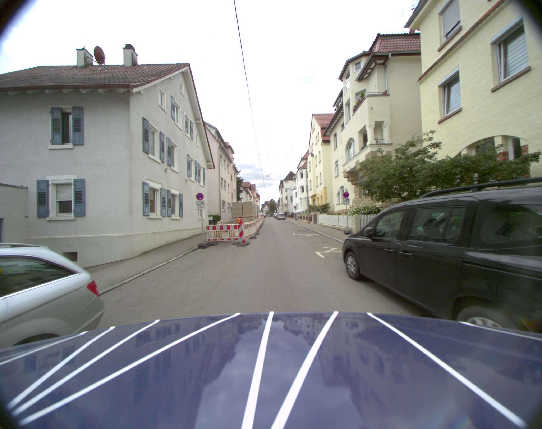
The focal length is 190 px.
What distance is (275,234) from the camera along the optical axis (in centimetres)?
1506

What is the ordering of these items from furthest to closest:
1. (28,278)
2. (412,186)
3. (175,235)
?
(175,235), (412,186), (28,278)

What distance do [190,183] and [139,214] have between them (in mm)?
5935

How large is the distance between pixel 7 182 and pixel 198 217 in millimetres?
9146

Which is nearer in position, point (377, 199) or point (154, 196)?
point (377, 199)

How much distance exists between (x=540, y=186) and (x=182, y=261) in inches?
460

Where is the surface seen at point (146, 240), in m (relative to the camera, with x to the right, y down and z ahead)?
(-5.69, 1.10, 8.63)

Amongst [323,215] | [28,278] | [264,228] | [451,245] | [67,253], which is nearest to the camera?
[28,278]

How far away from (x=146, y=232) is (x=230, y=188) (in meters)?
20.1

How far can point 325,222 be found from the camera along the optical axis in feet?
65.3

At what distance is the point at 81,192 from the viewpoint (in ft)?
25.2

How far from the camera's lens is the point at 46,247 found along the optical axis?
760 cm

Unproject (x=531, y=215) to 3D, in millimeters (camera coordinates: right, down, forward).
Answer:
(2149, -13, 1574)

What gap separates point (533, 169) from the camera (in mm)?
4923

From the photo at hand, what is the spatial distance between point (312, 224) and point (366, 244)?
861 inches

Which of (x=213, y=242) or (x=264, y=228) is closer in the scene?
(x=213, y=242)

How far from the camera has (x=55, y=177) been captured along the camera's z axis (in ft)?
25.3

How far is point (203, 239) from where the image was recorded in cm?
1348

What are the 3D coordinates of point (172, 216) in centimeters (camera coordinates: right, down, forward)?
(-608, -1, 1158)

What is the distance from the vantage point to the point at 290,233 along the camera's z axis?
15887 mm

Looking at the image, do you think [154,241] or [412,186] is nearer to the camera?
[412,186]

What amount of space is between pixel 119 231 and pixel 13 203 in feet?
12.9

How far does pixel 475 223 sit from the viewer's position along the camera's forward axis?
207cm
